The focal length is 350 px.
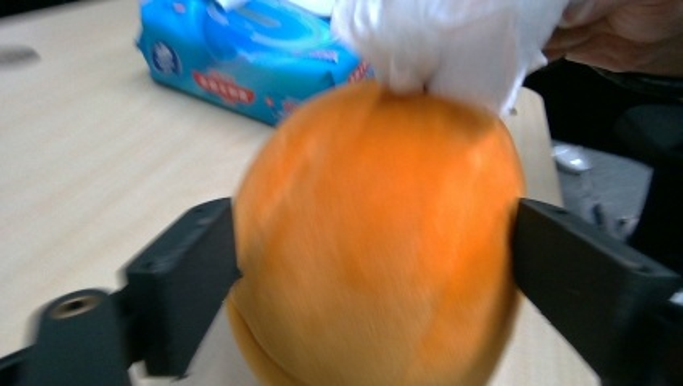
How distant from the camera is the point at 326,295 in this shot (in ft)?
0.269

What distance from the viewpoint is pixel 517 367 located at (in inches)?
6.64

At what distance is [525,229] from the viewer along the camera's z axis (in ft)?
0.302

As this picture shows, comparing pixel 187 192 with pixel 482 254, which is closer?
pixel 482 254

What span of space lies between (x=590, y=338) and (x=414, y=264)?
0.038 meters

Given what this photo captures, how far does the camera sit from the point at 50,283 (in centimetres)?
17.3

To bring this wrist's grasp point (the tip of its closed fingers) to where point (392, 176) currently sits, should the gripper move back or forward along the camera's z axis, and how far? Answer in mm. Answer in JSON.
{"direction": "back", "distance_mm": 27}

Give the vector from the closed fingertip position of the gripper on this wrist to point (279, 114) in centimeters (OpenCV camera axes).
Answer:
(-5.9, -7.0, 16.6)

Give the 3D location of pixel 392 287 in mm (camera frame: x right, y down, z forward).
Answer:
(12, 21, 80)

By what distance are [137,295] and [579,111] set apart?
1600mm

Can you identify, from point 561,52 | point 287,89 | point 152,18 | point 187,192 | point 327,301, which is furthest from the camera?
point 152,18

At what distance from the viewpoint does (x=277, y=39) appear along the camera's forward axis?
0.928 ft

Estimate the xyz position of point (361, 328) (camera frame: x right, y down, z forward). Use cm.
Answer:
(0.5, 3.1, 8.0)

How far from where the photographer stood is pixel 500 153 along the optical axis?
0.313 feet

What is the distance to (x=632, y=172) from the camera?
152.3 centimetres

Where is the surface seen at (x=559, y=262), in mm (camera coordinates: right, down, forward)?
(50, 16, 80)

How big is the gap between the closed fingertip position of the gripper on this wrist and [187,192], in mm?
161

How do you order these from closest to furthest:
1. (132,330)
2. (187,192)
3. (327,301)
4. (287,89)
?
(132,330)
(327,301)
(187,192)
(287,89)

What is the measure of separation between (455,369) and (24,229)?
23.4 cm

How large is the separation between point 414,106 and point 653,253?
0.424 metres

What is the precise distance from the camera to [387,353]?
8.0 cm

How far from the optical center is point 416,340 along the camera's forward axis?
0.262ft

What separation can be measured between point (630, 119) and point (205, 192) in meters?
0.357

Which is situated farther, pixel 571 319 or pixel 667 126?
pixel 667 126

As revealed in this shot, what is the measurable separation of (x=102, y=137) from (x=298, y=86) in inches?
6.05

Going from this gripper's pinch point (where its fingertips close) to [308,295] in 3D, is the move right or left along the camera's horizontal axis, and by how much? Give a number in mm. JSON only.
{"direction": "left", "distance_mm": 17}

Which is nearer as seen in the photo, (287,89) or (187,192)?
(187,192)
